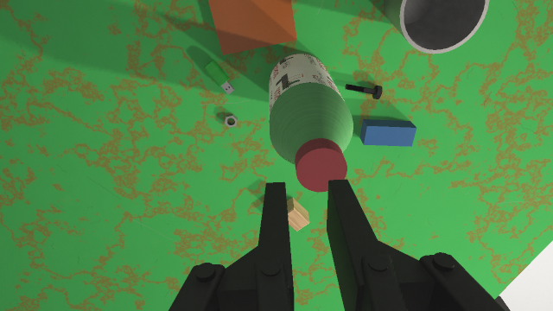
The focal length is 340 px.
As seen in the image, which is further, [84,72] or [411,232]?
[411,232]

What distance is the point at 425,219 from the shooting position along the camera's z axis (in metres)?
0.458

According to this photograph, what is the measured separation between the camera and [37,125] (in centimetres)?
38.3

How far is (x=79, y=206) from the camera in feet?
1.433

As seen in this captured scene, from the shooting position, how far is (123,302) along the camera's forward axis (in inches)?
20.67

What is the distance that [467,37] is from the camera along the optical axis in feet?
0.889

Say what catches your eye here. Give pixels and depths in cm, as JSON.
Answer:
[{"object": "cup", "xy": [436, 22], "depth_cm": 31.0}, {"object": "block", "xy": [387, 132], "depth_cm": 37.4}, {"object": "tile", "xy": [252, 23], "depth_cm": 32.9}, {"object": "plug", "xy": [219, 76], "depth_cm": 35.0}, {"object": "nut", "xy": [231, 123], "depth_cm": 38.4}, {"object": "bottle", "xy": [308, 119], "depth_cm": 22.0}]

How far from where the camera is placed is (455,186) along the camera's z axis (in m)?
0.433

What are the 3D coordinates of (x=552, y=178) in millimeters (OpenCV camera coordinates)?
(346, 29, 430)

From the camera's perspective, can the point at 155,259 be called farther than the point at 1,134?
Yes

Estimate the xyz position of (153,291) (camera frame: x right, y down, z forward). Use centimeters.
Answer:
(-18.5, 20.4, 51.4)

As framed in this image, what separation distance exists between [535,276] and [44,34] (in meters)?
1.845

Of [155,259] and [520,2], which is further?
[155,259]

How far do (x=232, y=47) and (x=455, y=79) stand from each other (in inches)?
9.41

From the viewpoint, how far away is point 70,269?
0.489m

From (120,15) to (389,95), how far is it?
0.285 meters

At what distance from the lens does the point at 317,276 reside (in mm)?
505

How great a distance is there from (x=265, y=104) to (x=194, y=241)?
22.0 cm
